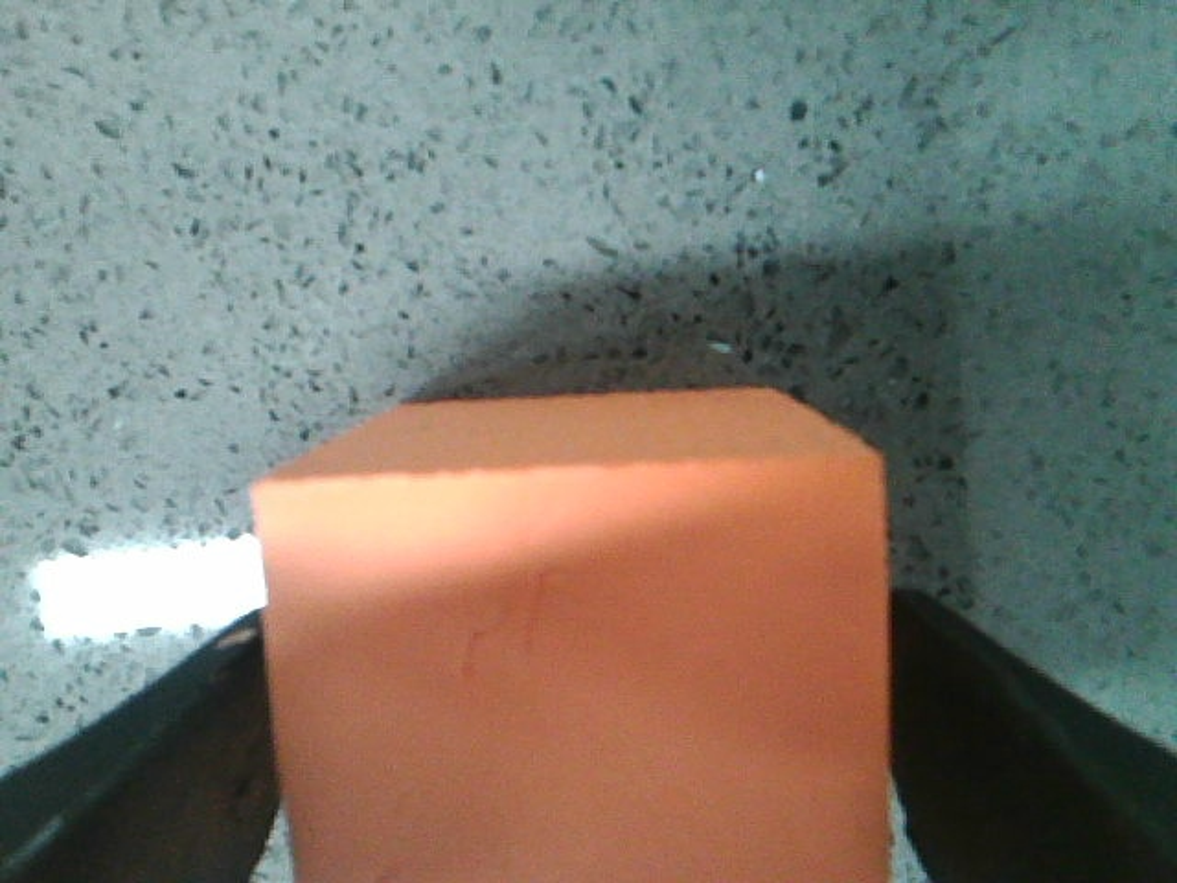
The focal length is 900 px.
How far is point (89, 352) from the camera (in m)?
0.15
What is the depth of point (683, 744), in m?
0.09
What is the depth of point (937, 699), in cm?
9.8
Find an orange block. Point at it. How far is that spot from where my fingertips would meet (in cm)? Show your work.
Where the fingertips would meet: at (605, 668), depth ≈ 11.7 cm
Orange block: at (578, 626), depth ≈ 8.8 cm
Ahead = object depth − fingertip depth = 8.8 − 11.7 = -2.9 cm
Right of the fingertips ≈ -0.3 cm
Down from the fingertips ≈ -1.2 cm
Total distance = √(ahead² + right² + down²) = √((-2.9)² + (-0.3)² + (-1.2)²) = 3.2 cm
